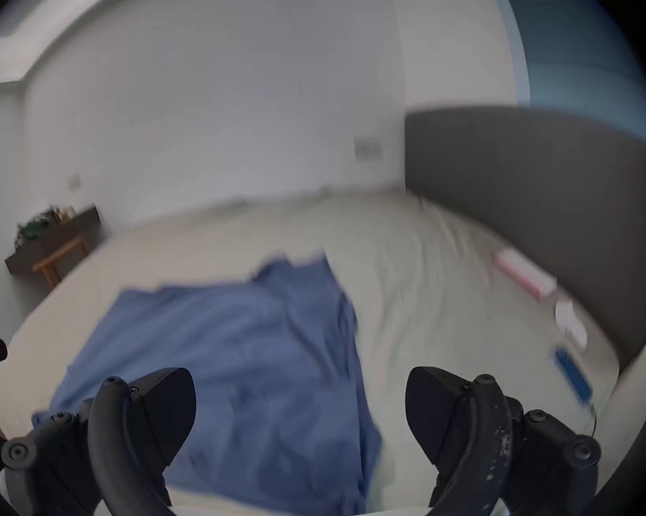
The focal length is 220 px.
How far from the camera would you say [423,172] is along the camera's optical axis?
113.4 centimetres

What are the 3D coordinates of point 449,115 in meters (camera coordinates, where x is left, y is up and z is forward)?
(-0.585, 0.646, 0.784)

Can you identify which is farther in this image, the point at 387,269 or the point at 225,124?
the point at 225,124

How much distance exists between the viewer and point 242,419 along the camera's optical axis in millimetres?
250

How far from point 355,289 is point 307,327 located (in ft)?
0.510

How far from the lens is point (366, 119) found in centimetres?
118.6

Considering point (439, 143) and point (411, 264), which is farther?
point (439, 143)

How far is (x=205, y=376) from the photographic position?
0.307 metres

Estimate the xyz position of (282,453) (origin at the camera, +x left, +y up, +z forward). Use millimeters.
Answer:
(47, -254, 213)

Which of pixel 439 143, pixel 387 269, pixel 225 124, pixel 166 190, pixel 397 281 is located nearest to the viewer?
pixel 397 281

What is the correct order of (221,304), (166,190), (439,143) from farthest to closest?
(166,190) → (439,143) → (221,304)

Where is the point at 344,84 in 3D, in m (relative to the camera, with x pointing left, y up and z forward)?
(-0.151, 1.022, 1.061)

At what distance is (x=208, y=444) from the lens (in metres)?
0.209

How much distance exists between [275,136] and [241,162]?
9.93 inches

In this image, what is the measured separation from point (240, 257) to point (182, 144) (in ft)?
3.213

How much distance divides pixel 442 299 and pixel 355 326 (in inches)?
8.43

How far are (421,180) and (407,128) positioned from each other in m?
0.353

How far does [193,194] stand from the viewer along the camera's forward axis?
121.7 cm

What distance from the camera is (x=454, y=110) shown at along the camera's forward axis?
2.427ft

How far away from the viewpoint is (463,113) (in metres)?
0.696

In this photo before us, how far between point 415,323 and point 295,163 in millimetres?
1151

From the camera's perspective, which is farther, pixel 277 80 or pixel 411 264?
pixel 277 80

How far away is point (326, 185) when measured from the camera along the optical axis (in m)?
1.357
